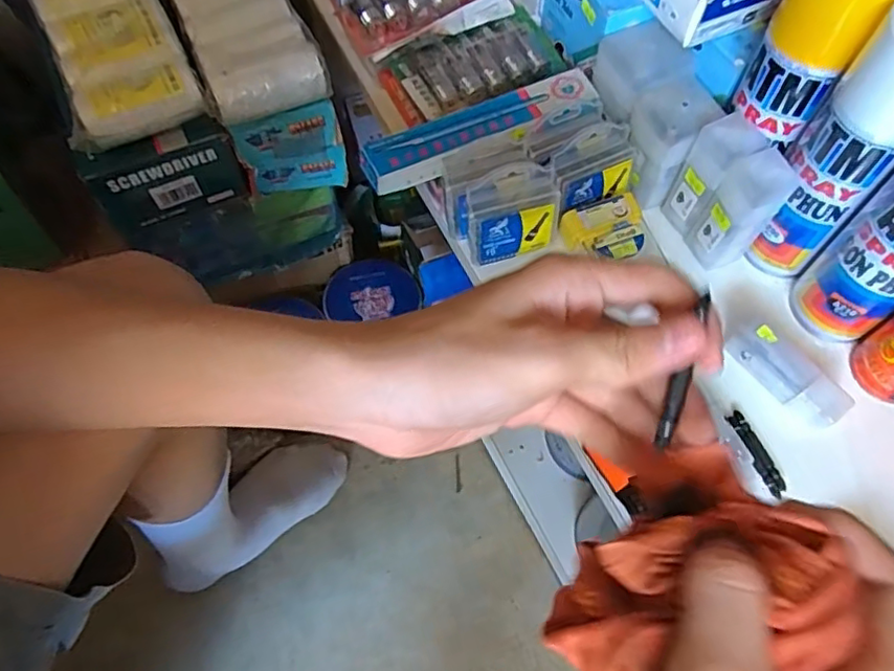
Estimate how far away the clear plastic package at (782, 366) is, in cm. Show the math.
Edges: (737, 327), (840, 420)
Actual size ≈ 10.0 cm
Apparent size = √((840 − 737)² + (420 − 327)²) = 139 px
Focal length ≈ 620 px
Depth = focal length × actual size ÷ apparent size = 620 × 10.0 ÷ 139 = 44.6 cm
